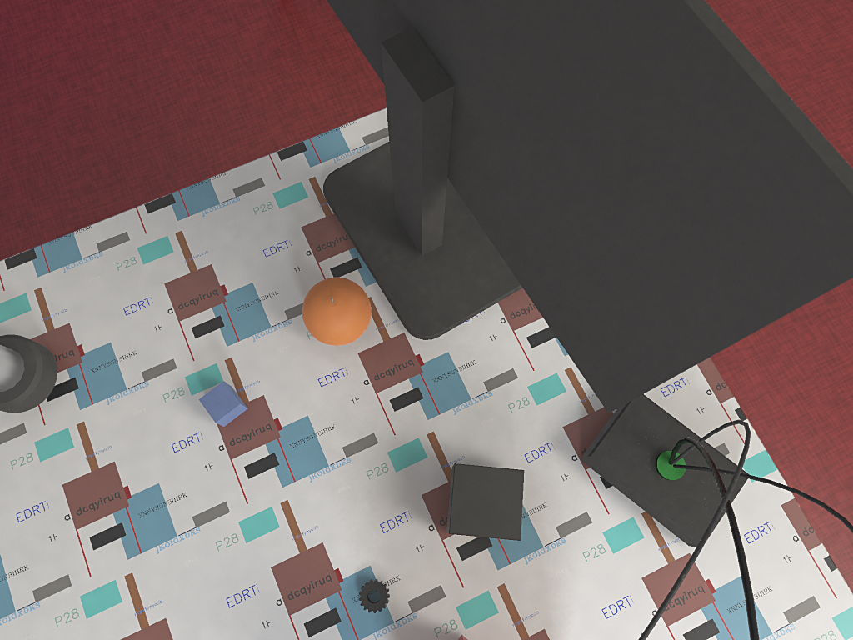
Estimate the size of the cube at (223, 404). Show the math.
Real size ≈ 3.5 cm
Edge pixels: (212, 389), (234, 418)
Size in pixels = √((234 - 212)² + (418 - 389)²) = 36 px
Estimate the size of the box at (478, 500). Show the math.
Real size ≈ 6.5 cm
Edge pixels: (449, 498), (522, 505)
Size in pixels = √((522 - 449)² + (505 - 498)²) = 73 px
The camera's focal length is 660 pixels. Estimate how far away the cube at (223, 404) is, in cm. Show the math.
Distance from the camera = focal length × real size / size in pixels = 660 × 3.5 / 36 = 64.2 cm
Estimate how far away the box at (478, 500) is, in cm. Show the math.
Distance from the camera = focal length × real size / size in pixels = 660 × 6.5 / 73 = 58.8 cm
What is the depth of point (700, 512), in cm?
60.1
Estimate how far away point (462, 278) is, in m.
0.691
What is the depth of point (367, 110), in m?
1.565
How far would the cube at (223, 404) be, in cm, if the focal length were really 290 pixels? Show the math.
Distance from the camera = focal length × real size / size in pixels = 290 × 3.5 / 36 = 28.2 cm
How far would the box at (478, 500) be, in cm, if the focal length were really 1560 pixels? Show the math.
Distance from the camera = focal length × real size / size in pixels = 1560 × 6.5 / 73 = 138.9 cm
